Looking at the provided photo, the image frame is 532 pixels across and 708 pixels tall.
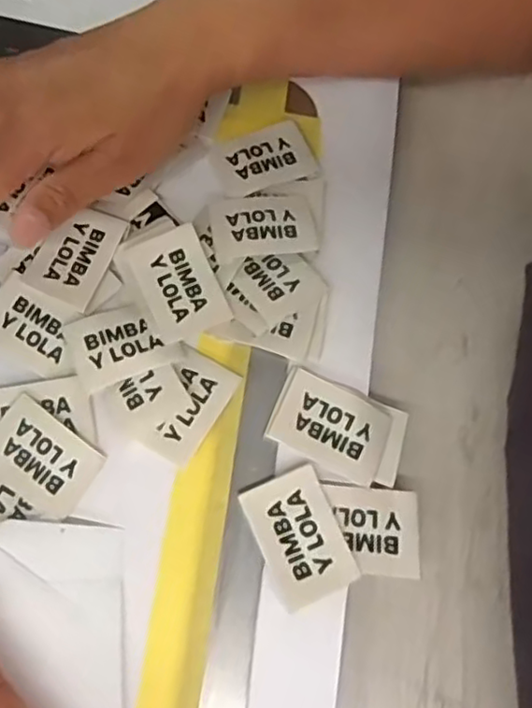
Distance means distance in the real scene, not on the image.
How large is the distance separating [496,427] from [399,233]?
107 mm

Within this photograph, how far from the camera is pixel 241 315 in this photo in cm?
28.9

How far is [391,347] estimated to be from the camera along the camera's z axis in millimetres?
323

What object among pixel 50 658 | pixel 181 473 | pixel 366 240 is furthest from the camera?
pixel 366 240

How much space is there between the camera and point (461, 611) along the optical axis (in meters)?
0.299

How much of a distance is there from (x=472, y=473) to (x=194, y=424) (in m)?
0.132

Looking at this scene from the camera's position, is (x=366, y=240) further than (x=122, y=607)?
Yes

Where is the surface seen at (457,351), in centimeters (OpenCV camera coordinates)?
(9.2, -0.3, 33.2)

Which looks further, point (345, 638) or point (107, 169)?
point (345, 638)

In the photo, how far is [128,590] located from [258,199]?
18.6 cm

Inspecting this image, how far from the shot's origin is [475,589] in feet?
0.990

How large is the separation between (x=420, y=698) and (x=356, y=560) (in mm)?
67

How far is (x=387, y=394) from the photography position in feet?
1.043

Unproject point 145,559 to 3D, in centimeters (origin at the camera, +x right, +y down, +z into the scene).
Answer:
(-5.2, 8.6, 27.0)

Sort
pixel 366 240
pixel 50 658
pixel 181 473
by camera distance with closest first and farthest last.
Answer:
pixel 50 658 < pixel 181 473 < pixel 366 240

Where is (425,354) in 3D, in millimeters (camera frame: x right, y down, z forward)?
(76, -1, 326)

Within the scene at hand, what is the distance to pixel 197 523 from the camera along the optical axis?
0.915 ft

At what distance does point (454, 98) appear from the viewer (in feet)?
1.222

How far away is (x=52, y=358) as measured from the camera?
0.280 meters

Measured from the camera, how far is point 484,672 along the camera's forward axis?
0.295 meters

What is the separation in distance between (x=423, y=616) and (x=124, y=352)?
17.4cm

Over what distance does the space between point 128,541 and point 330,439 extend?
3.81 inches

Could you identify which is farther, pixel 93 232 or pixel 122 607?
pixel 93 232
